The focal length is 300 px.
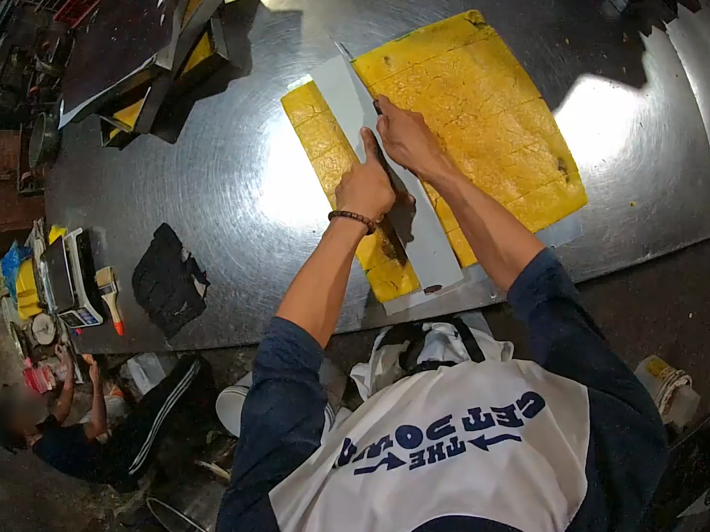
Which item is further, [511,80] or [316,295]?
[511,80]

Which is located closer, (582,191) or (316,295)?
(316,295)

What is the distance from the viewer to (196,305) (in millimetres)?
624

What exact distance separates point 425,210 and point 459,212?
0.103 m

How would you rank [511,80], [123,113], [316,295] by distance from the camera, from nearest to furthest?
[316,295], [511,80], [123,113]

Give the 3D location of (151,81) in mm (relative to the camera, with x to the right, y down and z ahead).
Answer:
(-418, -382, 425)

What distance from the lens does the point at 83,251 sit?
66.8 centimetres

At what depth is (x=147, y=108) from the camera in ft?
1.516

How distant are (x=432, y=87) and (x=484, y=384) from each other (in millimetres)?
457

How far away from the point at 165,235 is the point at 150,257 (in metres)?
0.081

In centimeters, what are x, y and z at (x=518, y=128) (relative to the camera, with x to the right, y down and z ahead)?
(27.8, -23.5, 42.0)

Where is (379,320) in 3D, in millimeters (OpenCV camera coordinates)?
(46, 102, 558)

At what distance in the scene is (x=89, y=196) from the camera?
0.670 meters

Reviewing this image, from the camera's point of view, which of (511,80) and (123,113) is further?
(123,113)

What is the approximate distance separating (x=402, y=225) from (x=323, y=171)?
0.165 meters

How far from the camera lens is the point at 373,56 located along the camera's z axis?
44.6 cm

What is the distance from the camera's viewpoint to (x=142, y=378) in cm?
135.2

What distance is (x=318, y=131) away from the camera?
486 millimetres

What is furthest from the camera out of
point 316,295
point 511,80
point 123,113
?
point 123,113

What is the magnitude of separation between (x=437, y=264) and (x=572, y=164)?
313 millimetres

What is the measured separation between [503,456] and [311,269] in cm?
27.7

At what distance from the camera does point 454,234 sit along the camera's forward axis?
479 mm

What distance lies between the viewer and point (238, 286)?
60.1 cm
